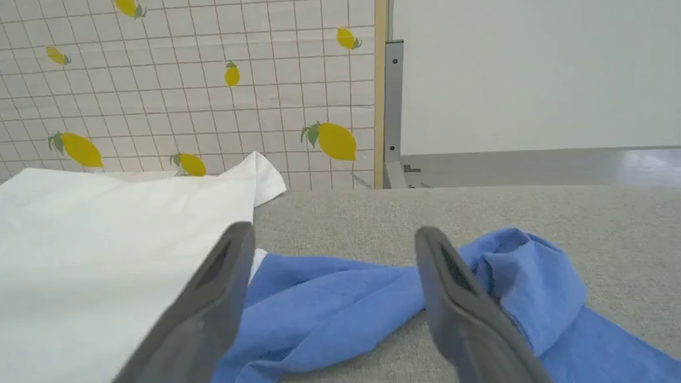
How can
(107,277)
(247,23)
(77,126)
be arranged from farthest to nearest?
(77,126)
(247,23)
(107,277)

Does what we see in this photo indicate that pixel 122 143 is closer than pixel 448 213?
No

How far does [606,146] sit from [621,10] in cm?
32.0

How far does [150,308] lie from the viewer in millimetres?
244

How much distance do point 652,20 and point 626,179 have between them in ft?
1.28

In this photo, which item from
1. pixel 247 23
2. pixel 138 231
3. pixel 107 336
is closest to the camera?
pixel 107 336

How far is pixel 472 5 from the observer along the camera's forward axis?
2.857 feet

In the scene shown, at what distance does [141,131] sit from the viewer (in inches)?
34.26

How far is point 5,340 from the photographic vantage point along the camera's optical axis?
0.23 m

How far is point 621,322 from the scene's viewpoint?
239 millimetres

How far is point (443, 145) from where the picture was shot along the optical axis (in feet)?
3.41

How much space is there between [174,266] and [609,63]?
1023 mm

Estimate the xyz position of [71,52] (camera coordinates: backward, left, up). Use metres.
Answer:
(-0.784, 0.542, 0.281)

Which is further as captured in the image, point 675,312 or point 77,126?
point 77,126

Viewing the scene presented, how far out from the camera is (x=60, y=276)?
273 millimetres

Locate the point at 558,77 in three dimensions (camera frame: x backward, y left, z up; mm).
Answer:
(-945, -494, 259)

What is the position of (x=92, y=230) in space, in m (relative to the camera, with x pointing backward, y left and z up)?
(-0.327, 0.208, -0.033)

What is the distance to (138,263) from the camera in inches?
11.11

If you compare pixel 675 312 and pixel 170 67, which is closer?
pixel 675 312

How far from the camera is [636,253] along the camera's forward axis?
300 mm

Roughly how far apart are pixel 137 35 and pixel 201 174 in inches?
12.08

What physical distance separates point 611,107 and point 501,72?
0.28m

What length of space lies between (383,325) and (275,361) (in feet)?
0.19
